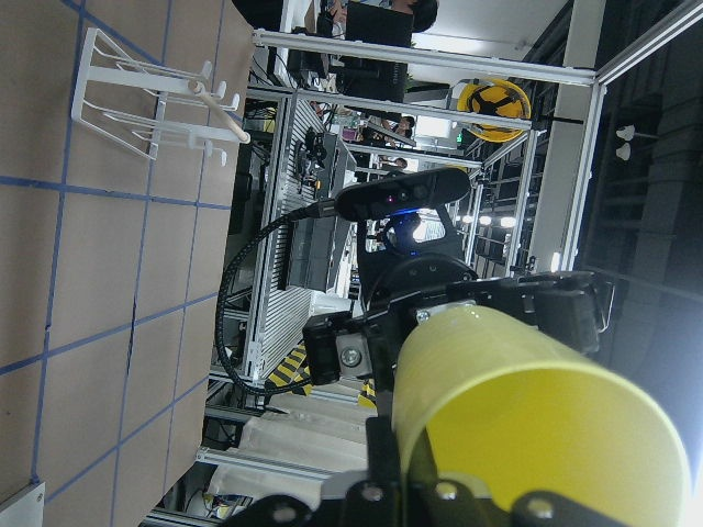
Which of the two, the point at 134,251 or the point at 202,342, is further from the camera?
the point at 202,342

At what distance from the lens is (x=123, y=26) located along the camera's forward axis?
30.77 inches

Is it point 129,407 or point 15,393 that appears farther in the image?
point 129,407

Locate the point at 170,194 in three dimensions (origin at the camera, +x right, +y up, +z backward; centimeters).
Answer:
(-37.3, 14.4, -103.5)

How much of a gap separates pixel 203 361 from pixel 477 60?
3.548 ft

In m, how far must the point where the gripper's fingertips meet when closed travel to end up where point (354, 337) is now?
0.079

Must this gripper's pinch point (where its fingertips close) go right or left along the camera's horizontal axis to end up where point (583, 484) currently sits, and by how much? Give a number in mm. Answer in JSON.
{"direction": "right", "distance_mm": 65}

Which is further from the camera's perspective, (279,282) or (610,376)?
(279,282)

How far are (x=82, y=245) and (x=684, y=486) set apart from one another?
0.810 m

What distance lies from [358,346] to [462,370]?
90 millimetres

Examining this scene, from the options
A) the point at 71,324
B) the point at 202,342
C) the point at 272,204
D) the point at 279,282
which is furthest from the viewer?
the point at 279,282

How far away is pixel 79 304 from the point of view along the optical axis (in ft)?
2.581

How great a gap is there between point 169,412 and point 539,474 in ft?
3.841

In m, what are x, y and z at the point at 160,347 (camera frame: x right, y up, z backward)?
(-0.419, -0.177, -1.101)

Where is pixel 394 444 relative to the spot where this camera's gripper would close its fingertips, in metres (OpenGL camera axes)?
(-0.001, 0.008, 0.019)

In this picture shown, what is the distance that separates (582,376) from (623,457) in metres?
0.027

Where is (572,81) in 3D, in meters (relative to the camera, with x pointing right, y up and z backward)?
(0.555, 0.468, -1.295)

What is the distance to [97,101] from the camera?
0.747m

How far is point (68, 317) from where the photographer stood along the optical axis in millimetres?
764

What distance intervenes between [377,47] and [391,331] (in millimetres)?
1261

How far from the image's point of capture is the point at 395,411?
0.161 metres

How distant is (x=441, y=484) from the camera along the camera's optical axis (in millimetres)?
114

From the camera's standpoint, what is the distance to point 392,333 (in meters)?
0.247

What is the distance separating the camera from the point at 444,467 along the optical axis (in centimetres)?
19.8

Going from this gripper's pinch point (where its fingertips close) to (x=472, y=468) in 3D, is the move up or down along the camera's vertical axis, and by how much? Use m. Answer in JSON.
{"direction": "down", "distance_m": 0.022}

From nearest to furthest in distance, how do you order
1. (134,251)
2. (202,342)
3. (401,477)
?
(401,477), (134,251), (202,342)

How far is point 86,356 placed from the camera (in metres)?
0.825
